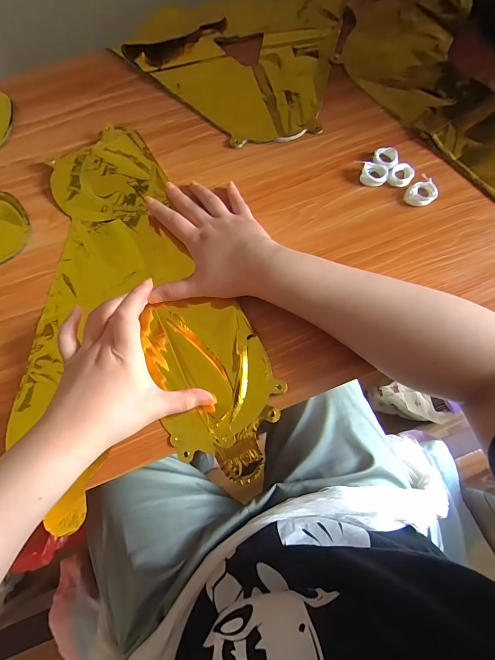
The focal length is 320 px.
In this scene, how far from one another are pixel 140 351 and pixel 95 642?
0.483 metres

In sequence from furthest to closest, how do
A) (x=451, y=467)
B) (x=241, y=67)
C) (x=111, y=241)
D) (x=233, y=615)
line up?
(x=451, y=467), (x=241, y=67), (x=111, y=241), (x=233, y=615)

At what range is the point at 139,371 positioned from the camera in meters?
0.295

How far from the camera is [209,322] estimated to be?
346 millimetres

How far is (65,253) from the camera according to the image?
375 millimetres

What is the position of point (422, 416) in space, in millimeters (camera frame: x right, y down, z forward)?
(449, 221, 834)

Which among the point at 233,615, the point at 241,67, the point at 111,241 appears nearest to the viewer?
the point at 233,615

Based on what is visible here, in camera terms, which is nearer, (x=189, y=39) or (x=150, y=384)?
(x=150, y=384)

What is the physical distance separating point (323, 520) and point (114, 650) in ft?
1.140

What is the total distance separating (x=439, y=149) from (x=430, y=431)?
0.736m

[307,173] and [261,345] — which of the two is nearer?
[261,345]

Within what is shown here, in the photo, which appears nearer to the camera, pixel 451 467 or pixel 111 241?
pixel 111 241

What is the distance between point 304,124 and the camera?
417 mm

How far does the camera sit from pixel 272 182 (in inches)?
15.56

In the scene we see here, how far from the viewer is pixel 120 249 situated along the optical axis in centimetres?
37.4

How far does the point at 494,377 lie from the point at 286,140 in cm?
34.9

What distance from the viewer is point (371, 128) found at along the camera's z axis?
416 millimetres

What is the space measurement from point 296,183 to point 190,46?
0.270 m

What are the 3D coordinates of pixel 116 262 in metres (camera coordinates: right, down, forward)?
(-0.149, -0.076, 0.368)

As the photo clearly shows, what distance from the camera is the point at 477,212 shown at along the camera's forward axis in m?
0.376

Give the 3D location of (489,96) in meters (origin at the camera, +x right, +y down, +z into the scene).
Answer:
(0.315, -0.304, 0.423)

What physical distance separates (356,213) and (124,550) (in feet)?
1.780

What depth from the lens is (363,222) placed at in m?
0.381
